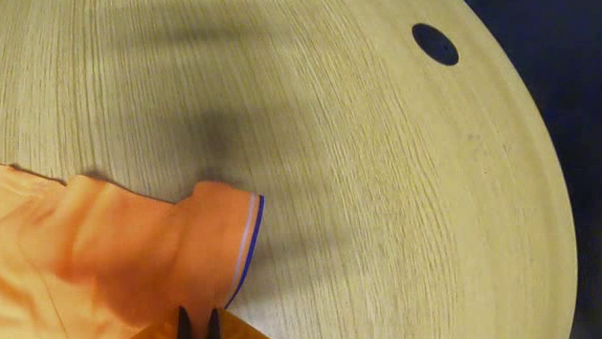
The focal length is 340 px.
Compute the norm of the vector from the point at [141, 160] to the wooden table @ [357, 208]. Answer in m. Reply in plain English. Straight-line distance, the point at [141, 160] to the wooden table @ [357, 208]: 0.132 m.
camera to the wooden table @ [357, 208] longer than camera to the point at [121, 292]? Yes
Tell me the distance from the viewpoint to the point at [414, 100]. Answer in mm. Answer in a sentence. Relative to the camera, the point at [414, 100] sits at a depth of 251 mm.
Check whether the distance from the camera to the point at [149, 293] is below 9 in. Yes
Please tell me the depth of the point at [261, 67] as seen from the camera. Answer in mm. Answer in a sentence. The point at [261, 67] lies at roughly 217 mm from the camera.
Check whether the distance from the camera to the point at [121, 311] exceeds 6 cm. Yes
